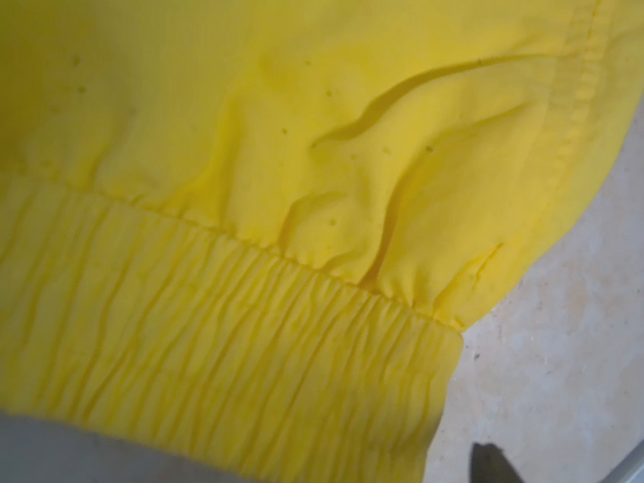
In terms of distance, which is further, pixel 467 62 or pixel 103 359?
pixel 467 62

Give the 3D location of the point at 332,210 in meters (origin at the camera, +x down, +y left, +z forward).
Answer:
(-0.008, -0.004, 0.098)

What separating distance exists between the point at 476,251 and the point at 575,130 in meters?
0.062

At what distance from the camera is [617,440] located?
0.145 metres

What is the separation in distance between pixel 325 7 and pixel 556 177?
95 millimetres

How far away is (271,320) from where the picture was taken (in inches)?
3.41

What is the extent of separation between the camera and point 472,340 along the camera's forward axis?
128 millimetres

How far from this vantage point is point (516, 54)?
11.8 centimetres

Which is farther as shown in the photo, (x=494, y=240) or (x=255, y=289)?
(x=494, y=240)

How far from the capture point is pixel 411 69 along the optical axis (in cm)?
10.7

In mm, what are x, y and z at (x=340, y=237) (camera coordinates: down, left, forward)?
(-1, -6, 97)

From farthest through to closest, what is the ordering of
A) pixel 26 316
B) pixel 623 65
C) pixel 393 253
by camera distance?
1. pixel 623 65
2. pixel 393 253
3. pixel 26 316

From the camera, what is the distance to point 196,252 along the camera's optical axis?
8.7 centimetres

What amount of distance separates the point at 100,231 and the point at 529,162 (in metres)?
0.127

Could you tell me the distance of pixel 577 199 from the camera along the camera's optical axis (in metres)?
0.121

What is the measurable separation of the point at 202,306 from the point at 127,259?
0.019 m

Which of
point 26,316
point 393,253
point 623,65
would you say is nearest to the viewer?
point 26,316

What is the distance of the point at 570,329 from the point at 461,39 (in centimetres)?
12.2

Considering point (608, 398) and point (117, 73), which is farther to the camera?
point (608, 398)

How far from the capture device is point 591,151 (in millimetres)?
119

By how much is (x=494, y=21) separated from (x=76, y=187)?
0.437ft

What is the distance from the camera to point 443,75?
0.111m

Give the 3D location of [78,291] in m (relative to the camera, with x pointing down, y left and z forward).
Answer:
(0.010, 0.050, 0.082)
